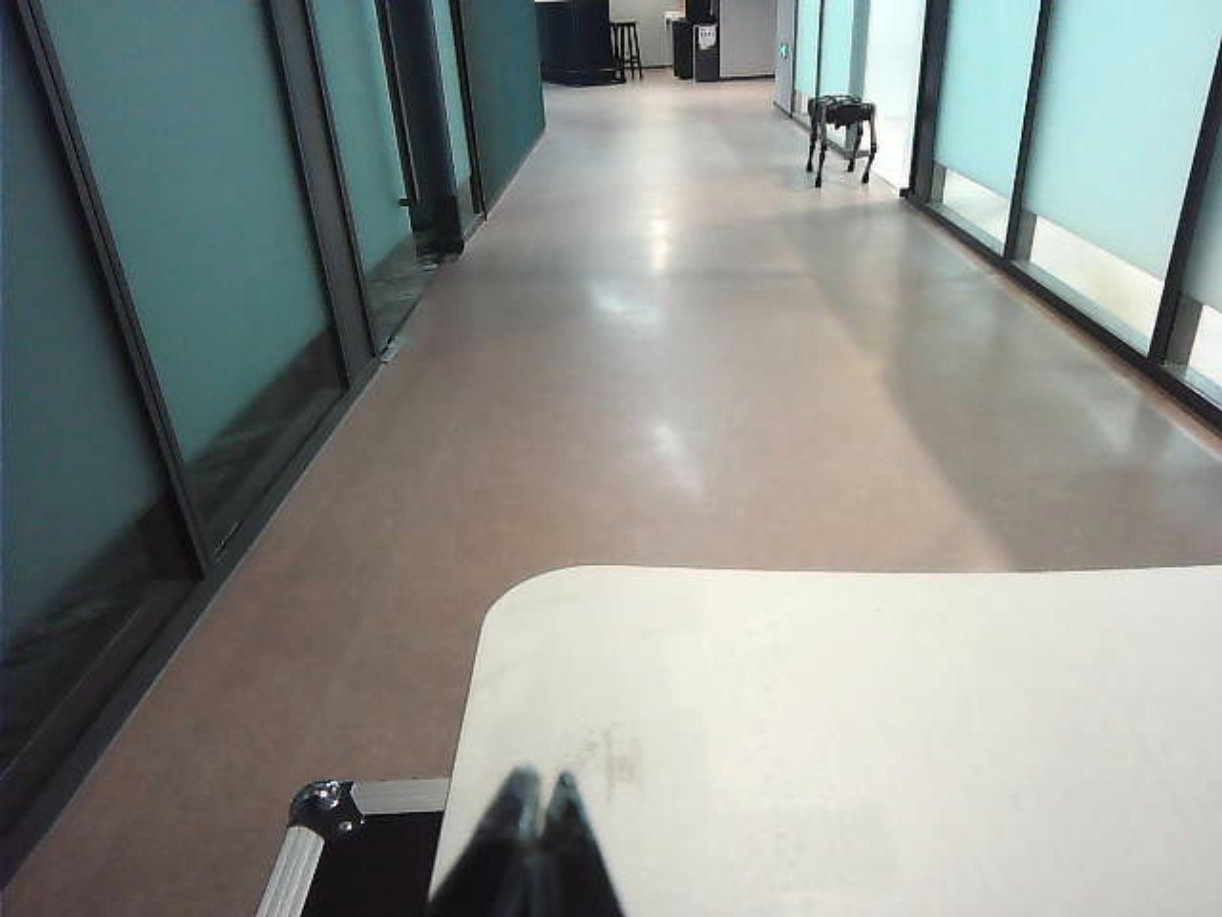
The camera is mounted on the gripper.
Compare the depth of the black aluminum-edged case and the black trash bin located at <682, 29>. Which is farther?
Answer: The black trash bin.
